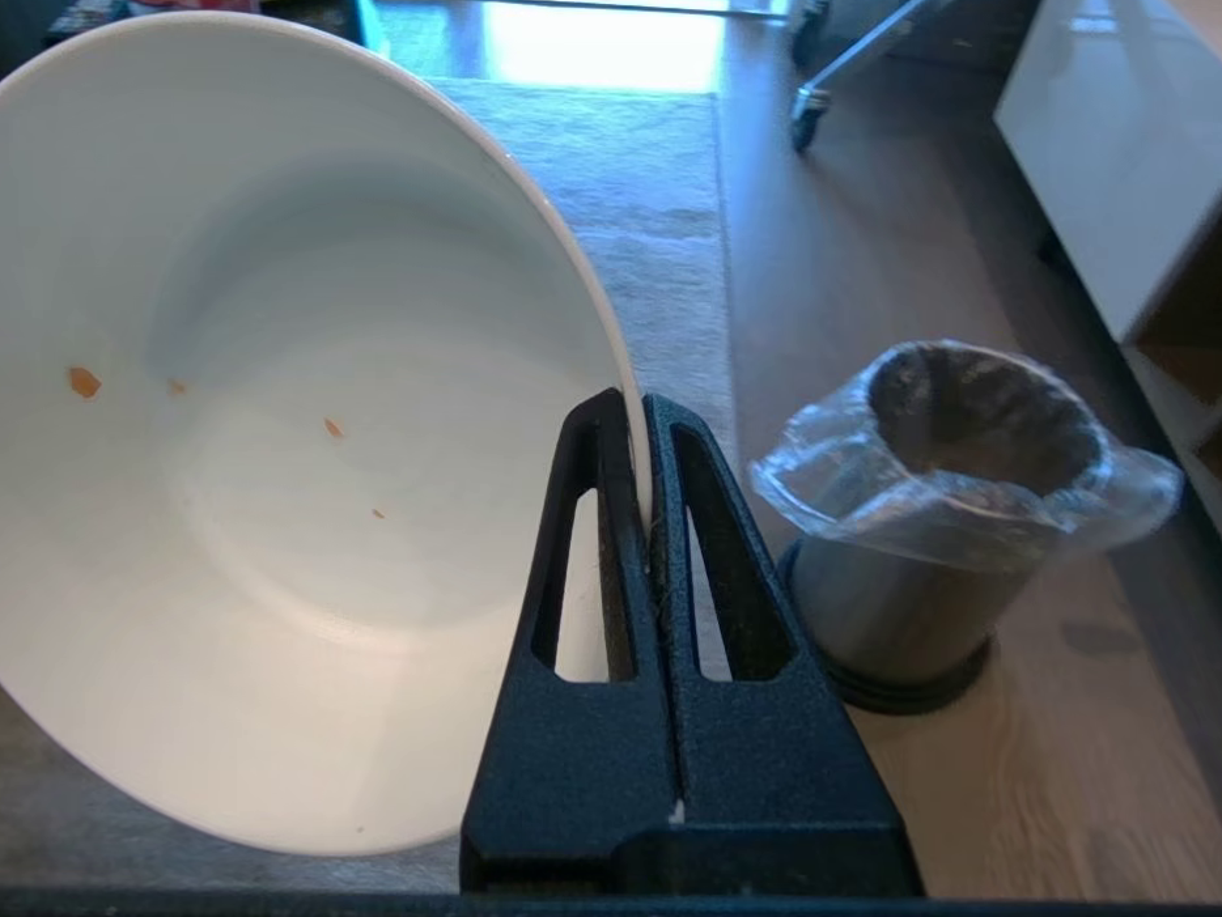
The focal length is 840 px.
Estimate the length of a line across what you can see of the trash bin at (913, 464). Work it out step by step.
Actual span ≈ 23.9 cm
Opposite edges: (846, 382), (1019, 593)
Span in the image = √((1019 − 846)² + (593 − 382)²) = 273 px
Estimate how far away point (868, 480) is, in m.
0.660
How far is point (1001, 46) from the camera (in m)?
1.766
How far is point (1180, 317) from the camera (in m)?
1.040
